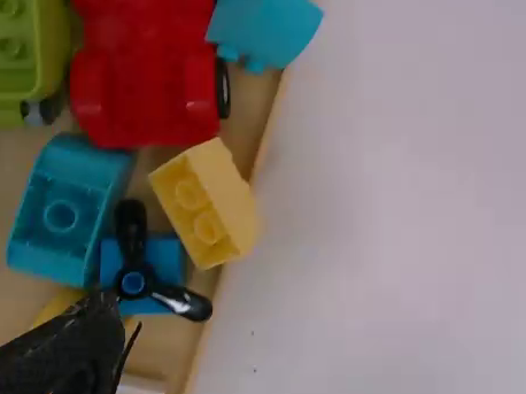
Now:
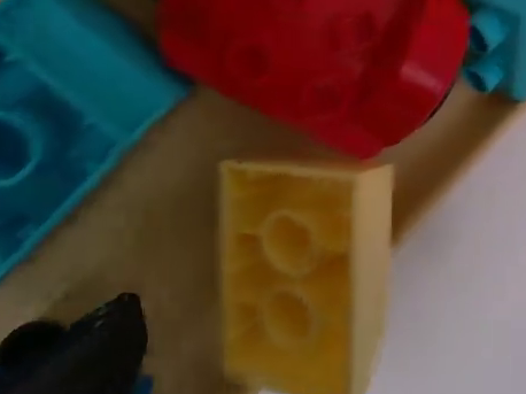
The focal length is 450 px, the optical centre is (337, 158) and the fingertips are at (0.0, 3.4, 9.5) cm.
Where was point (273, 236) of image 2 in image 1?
[182, 197]
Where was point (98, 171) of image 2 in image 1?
[101, 209]
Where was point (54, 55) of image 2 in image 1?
[61, 169]
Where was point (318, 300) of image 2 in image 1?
[210, 214]
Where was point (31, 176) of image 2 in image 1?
[80, 220]
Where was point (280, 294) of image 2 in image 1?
[199, 221]
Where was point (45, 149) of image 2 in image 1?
[80, 208]
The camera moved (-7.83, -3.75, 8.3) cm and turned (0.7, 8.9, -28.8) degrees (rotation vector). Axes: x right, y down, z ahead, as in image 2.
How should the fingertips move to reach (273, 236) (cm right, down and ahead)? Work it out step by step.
Same point in image 1: (182, 197)
Lens distortion: small
Without the rotation = (182, 197) rotated by (-0.7, -8.9, 28.8) degrees = (101, 102)
Shift in x = 101 - 273 = -172 px
Pixels from centre = 101 - 337 = -236 px
Depth = (focal length · move right - pixels from centre · move ahead) / shift = (450 · (-7.83) - (-236) · 8.3) / (-172) = (-3523.5 - (-1958.8)) / (-172) = -1564.7 / (-172) = 9.1 cm
Right of the camera = (x - centre x) · depth / focal length = (273 - 337) · 9.1 / 450 = -1.3 cm
Down from the camera = (y - centre y) · depth / focal length = (236 - 158) · 9.1 / 450 = 1.6 cm
Offset = (right, down, depth) - fingertips = (-1.3, 1.6, 9.1) - (0.0, 3.4, 9.5) = (-1.3, -1.8, -0.4) cm
Would closing now pinch that exact spot? no
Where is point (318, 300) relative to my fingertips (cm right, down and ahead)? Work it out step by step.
Same point in image 1: (210, 214)
Lens distortion: small
Without the rotation = (210, 214) rotated by (-0.7, -8.9, 28.8) degrees = (119, 133)
Shift in x = 119 - 318 = -199 px
Pixels from centre = 119 - 337 = -218 px
Depth = (focal length · move right - pixels from centre · move ahead) / shift = (450 · (-7.83) - (-218) · 8.3) / (-199) = (-3523.5 - (-1809.4)) / (-199) = -1714.1 / (-199) = 8.6 cm
Right of the camera = (x - centre x) · depth / focal length = (318 - 337) · 8.6 / 450 = -0.4 cm
Down from the camera = (y - centre y) · depth / focal length = (300 - 158) · 8.6 / 450 = 2.7 cm
Offset = (right, down, depth) - fingertips = (-0.4, 2.7, 8.6) - (0.0, 3.4, 9.5) = (-0.4, -0.7, -0.9) cm
Would closing now pinch that exact spot? maybe
